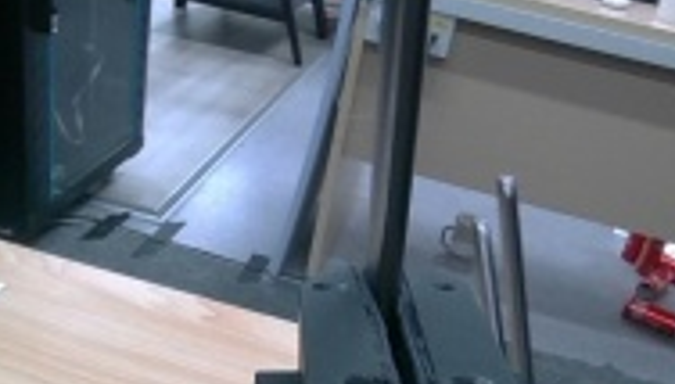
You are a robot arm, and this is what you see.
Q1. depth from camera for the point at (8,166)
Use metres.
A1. 1.59

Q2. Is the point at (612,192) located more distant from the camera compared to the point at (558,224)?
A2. No.

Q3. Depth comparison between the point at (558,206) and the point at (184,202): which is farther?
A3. point at (184,202)

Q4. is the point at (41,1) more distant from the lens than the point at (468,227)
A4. No.

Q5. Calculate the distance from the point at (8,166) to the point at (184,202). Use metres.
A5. 0.61

